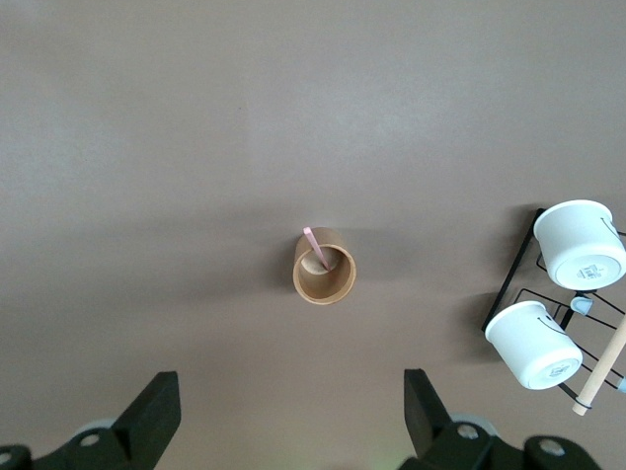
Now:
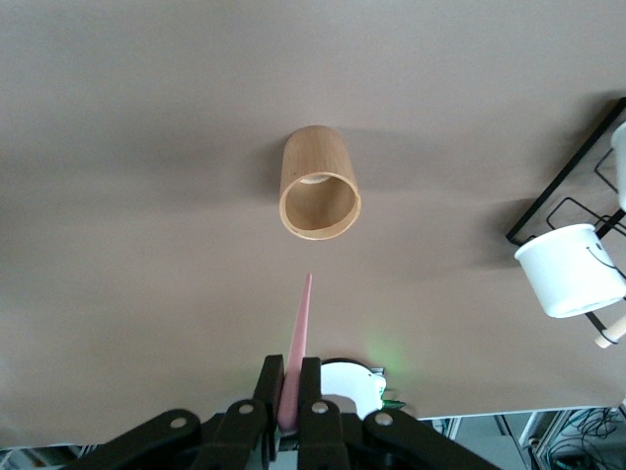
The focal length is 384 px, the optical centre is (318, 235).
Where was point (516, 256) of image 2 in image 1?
[487, 335]
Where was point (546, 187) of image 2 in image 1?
[503, 281]
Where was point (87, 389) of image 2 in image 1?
out of view
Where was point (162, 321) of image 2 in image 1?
hidden
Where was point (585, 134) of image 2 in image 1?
[520, 237]
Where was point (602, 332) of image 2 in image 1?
[576, 399]
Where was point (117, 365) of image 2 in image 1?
out of view
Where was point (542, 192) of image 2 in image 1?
[501, 286]
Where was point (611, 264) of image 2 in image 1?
[561, 330]
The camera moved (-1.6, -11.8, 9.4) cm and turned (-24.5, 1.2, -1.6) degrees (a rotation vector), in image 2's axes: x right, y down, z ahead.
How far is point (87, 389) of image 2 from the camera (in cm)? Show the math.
Same point in image 1: out of view, so can't triangulate
Depth by eye ≈ 75.5 cm
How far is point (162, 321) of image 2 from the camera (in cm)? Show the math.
Same point in image 1: hidden, so can't triangulate
Depth by eye ≈ 64.7 cm
